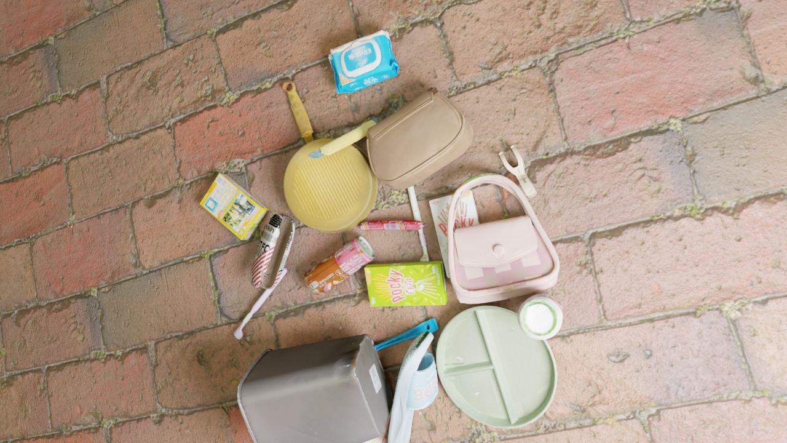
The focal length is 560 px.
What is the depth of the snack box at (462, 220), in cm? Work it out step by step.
Edges: (430, 199), (448, 276)
Actual span across the view ≈ 15.2 cm
Span in pixels = √((448 − 430)² + (276 − 199)²) = 79 px
Distance from the camera = focal length × actual span ÷ span in pixels = 560 × 15.2 ÷ 79 = 107.7 cm
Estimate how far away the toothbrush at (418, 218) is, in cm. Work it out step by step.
Edges: (410, 186), (425, 261)
Actual span across the view ≈ 15.3 cm
Span in pixels = √((425 − 410)² + (261 − 186)²) = 76 px
Distance from the camera = focal length × actual span ÷ span in pixels = 560 × 15.3 ÷ 76 = 112.7 cm
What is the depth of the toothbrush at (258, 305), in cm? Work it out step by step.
Edges: (284, 268), (235, 338)
Actual span across the view ≈ 18.5 cm
Span in pixels = √((284 − 235)² + (338 − 268)²) = 85 px
Distance from the camera = focal length × actual span ÷ span in pixels = 560 × 18.5 ÷ 85 = 121.9 cm
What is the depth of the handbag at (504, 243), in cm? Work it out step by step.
Edges: (494, 173), (494, 302)
Actual span across the view ≈ 23.5 cm
Span in pixels = 302 − 173 = 129 px
Distance from the camera = focal length × actual span ÷ span in pixels = 560 × 23.5 ÷ 129 = 102.0 cm
